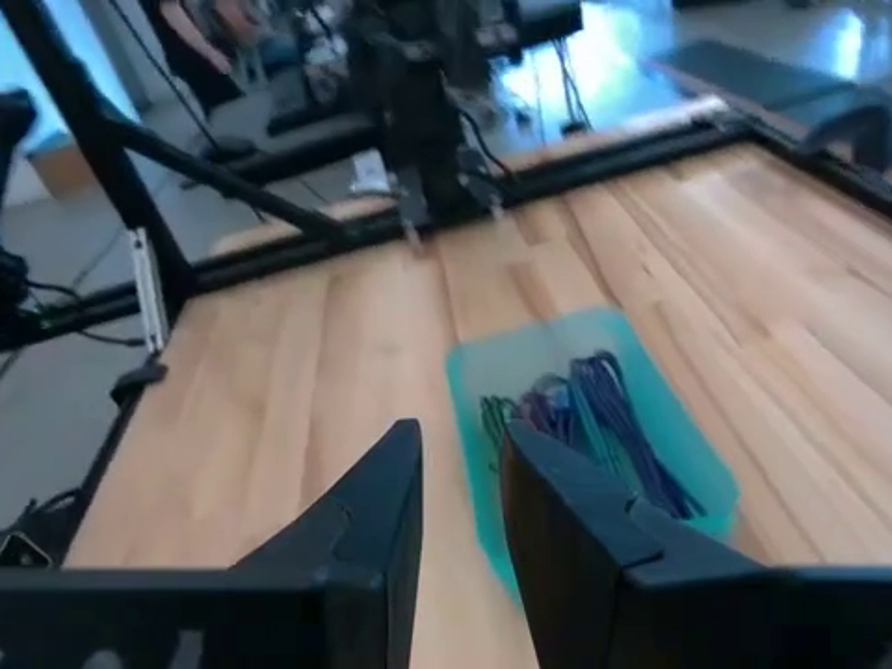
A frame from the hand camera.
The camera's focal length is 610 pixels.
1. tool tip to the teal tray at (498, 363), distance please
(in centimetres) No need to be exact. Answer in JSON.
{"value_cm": 37}
